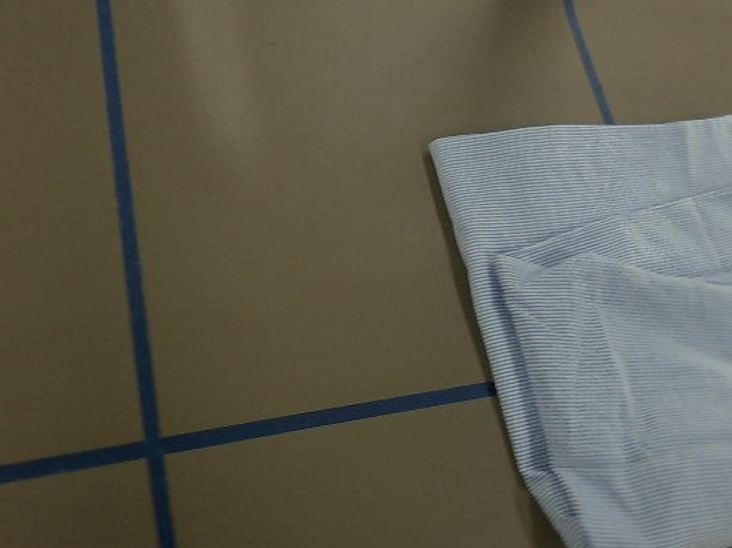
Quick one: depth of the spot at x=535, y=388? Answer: 17.3 inches.
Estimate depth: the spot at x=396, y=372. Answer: 16.5 inches.
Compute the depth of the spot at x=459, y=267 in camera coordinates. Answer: 18.1 inches.
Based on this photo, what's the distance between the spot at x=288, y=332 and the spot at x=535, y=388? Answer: 6.8 inches.
